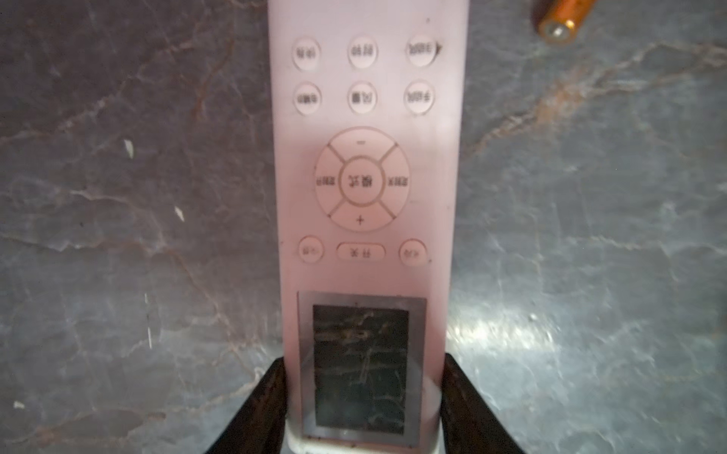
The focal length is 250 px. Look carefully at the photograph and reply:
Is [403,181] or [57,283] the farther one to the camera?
[57,283]

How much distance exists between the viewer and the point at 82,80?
0.312 ft

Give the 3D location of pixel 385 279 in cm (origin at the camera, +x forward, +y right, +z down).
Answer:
(7.7, 0.7, 1.5)

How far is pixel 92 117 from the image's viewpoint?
0.10m

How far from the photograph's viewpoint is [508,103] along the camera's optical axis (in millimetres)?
86

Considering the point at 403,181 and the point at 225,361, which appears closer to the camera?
the point at 403,181

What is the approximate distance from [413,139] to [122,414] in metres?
0.18

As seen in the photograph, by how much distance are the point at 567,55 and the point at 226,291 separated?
0.15 m

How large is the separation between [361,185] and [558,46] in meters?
0.08

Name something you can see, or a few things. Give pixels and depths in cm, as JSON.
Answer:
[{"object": "slim white remote", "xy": [364, 156], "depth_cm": 7.2}]

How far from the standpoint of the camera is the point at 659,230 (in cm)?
9.0

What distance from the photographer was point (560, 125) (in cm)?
8.6

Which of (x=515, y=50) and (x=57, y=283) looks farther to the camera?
(x=57, y=283)

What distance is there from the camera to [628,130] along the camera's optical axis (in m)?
0.09

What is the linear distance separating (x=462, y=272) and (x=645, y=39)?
88mm

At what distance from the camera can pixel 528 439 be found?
111 mm

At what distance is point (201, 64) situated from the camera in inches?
3.57

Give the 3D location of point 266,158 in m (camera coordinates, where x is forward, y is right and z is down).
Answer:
(0.096, -0.035, -0.023)
